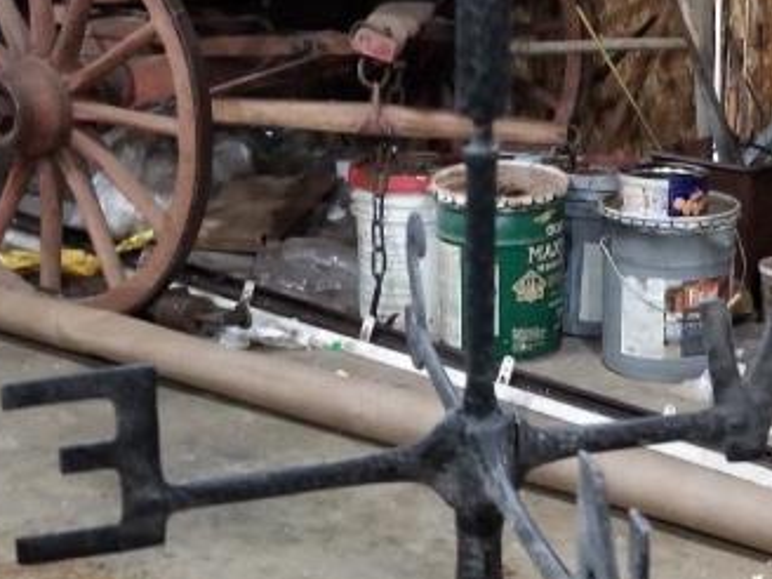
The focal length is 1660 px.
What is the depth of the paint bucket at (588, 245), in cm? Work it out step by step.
Edge pixels: (593, 172), (575, 338)
True span ≈ 38.3 cm
Span in pixels = √((593 - 575)² + (338 - 172)²) = 167 px
Depth = focal length · true span / span in pixels = 1660 · 38.3 / 167 = 380.7 cm
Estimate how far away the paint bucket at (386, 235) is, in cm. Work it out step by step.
Edge pixels: (371, 163), (387, 326)
True span ≈ 38.1 cm
Span in pixels = √((387 - 371)² + (326 - 163)²) = 164 px
Depth = focal length · true span / span in pixels = 1660 · 38.1 / 164 = 385.6 cm
